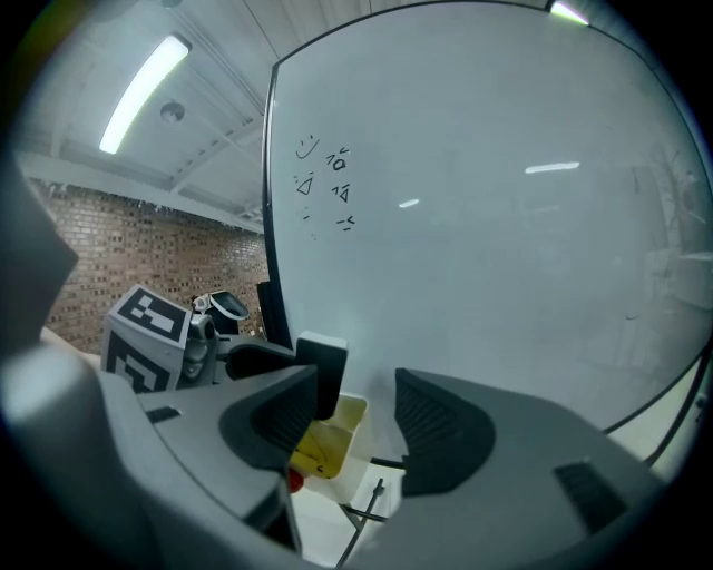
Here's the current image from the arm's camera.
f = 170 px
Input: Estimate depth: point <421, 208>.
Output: 14.8 centimeters
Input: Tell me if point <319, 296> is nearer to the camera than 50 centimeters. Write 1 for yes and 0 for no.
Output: 1
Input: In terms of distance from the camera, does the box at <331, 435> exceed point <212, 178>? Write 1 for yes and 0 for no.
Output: 0
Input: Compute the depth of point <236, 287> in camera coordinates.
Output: 269.7 centimeters
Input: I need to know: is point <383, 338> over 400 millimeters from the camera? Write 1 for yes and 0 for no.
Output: 0
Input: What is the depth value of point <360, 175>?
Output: 16.8 centimeters
